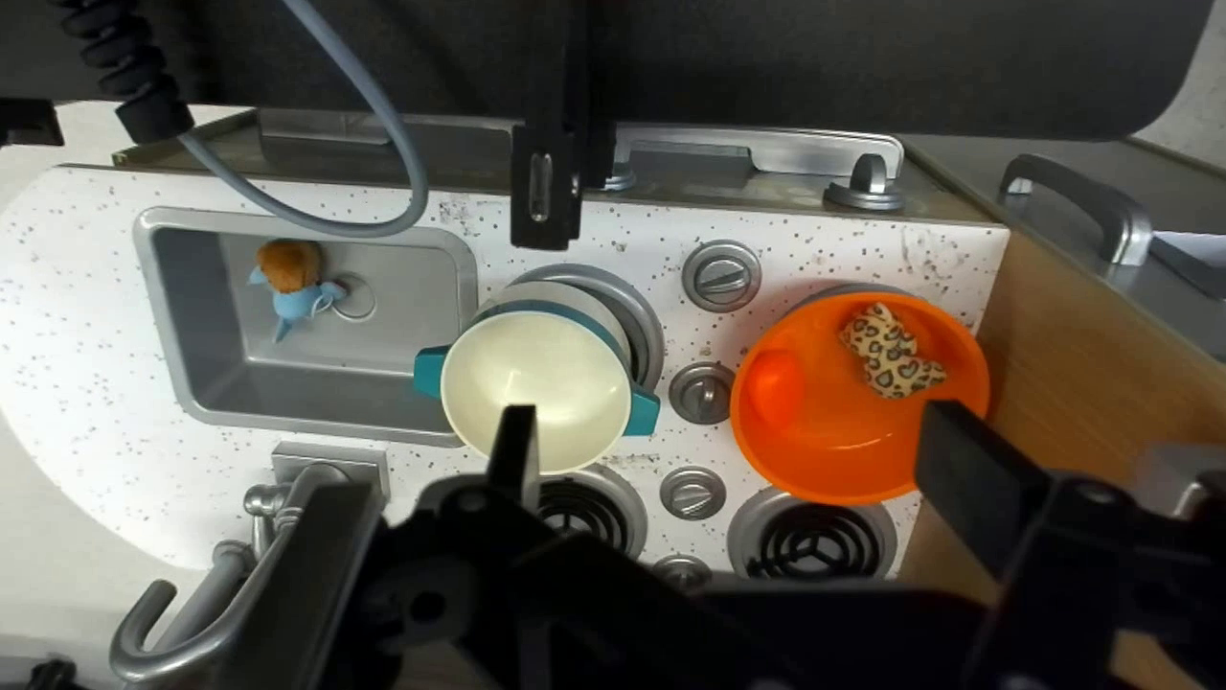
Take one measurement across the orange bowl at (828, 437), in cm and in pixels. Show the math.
Physical size ≈ 16.0 cm
Opposite edges: (772, 483), (936, 307)
Apparent size = √((936 - 772)² + (483 - 307)²) = 241 px
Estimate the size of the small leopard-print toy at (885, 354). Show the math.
Physical size ≈ 6.2 cm
Opposite edges: (852, 319), (919, 390)
Apparent size = √((919 - 852)² + (390 - 319)²) = 98 px
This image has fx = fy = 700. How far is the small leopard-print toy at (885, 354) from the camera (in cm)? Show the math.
Distance from the camera = focal length · physical size / apparent size = 700 · 6.2 / 98 = 44.3 cm
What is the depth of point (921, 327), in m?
0.454
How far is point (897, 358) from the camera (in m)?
0.449
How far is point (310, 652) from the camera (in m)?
0.080
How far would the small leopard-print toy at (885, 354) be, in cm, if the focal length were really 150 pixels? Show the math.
Distance from the camera = focal length · physical size / apparent size = 150 · 6.2 / 98 = 9.5 cm
